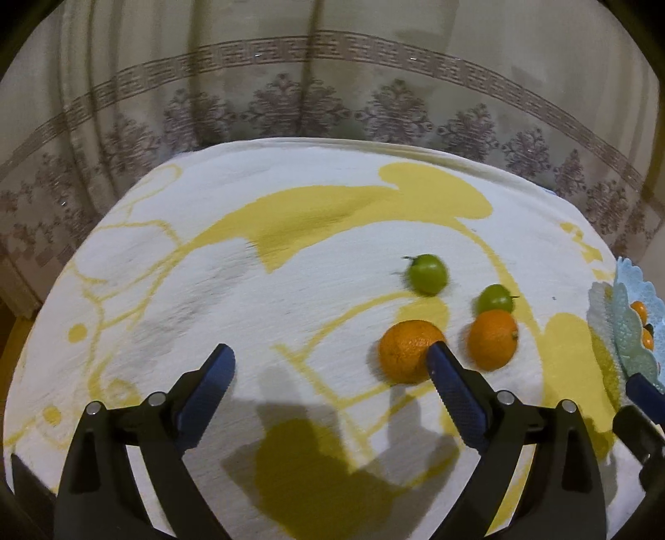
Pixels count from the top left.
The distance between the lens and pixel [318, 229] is 21.2 centimeters.
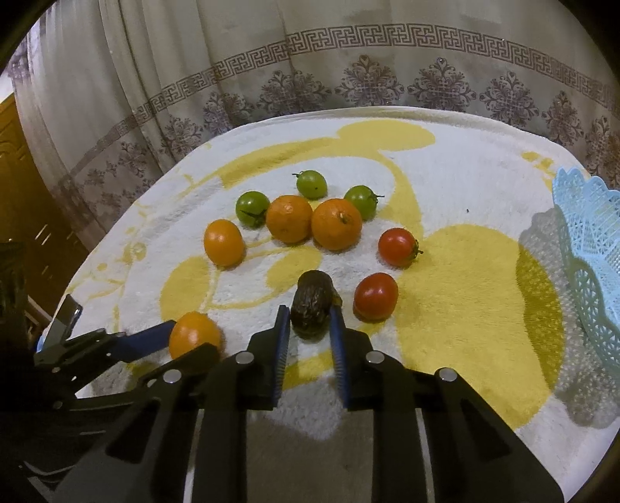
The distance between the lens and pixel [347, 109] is 37.7 centimeters.
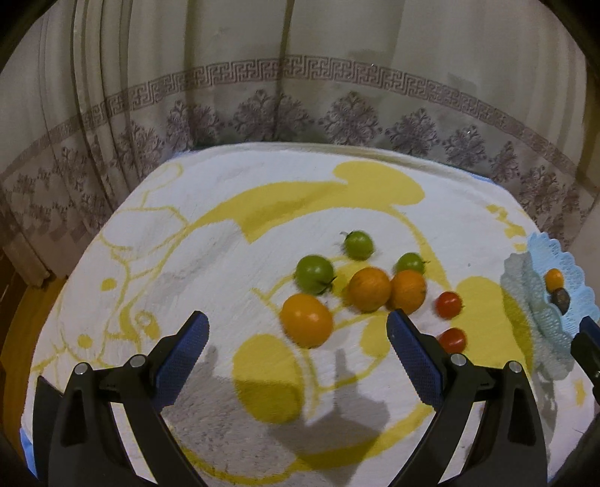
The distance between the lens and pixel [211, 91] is 37.7 centimeters.
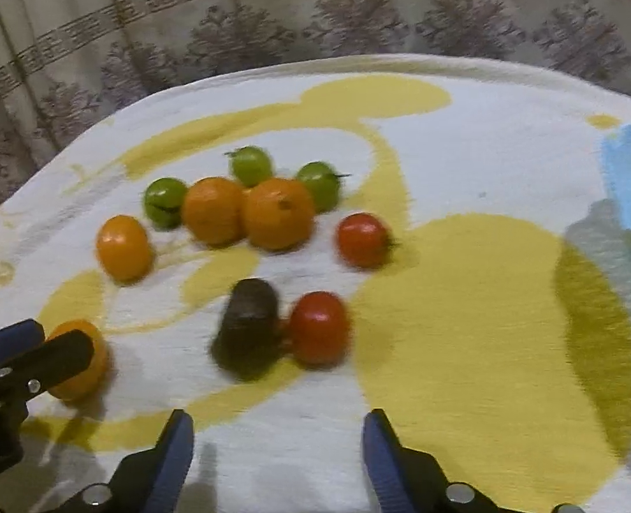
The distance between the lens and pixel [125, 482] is 7.1 centimeters.
